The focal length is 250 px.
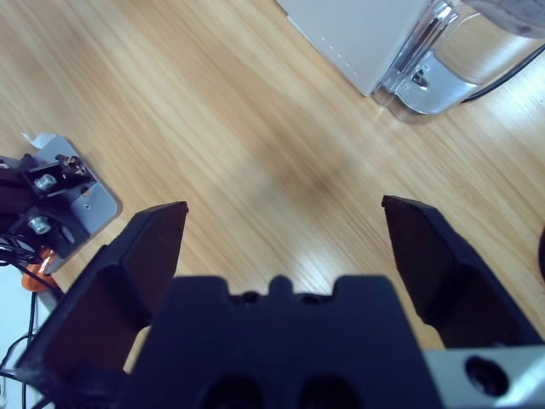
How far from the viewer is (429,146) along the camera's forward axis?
26.6cm

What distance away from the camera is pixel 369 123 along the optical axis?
268mm

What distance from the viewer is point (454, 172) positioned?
0.864ft

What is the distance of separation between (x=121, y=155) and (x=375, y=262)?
0.293 meters

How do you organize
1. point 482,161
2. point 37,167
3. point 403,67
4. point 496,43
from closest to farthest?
1. point 496,43
2. point 403,67
3. point 37,167
4. point 482,161

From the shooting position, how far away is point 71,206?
0.850 ft

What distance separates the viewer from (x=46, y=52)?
0.920 ft

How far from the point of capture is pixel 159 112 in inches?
10.78

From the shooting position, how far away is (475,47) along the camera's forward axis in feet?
0.514

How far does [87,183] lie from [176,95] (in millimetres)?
130

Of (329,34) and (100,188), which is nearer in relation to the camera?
(329,34)

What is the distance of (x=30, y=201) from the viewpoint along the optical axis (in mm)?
224

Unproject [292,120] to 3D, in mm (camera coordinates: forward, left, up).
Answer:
(271, -14, 103)

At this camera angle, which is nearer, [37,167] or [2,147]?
[37,167]

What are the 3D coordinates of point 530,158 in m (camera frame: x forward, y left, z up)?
(0.262, -0.268, 0.062)

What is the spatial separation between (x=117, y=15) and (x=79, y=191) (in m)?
0.206

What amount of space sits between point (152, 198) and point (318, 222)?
178 millimetres
